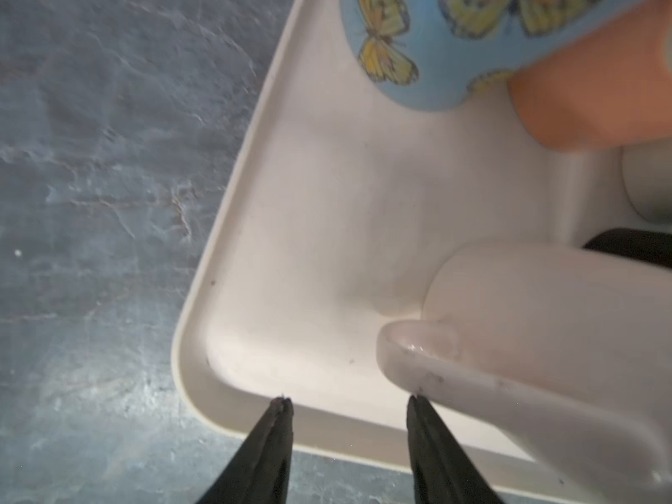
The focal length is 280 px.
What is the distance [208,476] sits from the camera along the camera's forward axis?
13.5 centimetres

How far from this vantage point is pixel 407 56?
9.6 centimetres

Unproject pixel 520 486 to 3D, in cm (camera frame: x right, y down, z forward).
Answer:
(10.7, 12.6, 15.7)

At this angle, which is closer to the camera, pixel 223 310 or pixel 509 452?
pixel 223 310

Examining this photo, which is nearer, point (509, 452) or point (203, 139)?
point (203, 139)

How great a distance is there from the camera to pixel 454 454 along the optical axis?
0.213 feet

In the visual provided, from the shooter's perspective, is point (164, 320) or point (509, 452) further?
point (509, 452)

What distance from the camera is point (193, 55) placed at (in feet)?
0.372

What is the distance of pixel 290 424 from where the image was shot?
91 mm

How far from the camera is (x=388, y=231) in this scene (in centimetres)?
13.4

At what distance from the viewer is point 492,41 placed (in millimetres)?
76

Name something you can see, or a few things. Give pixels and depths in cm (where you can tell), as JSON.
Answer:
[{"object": "tray", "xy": [326, 219], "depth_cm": 12.8}, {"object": "pale pink mug", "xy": [567, 357]}]

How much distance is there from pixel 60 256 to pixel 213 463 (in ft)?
0.347

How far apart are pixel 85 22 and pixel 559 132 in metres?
0.203

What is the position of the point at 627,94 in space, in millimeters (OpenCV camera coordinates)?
(108, -55, 98)

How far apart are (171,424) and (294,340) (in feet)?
0.207

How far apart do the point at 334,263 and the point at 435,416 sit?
7.1cm

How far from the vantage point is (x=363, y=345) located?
139 mm
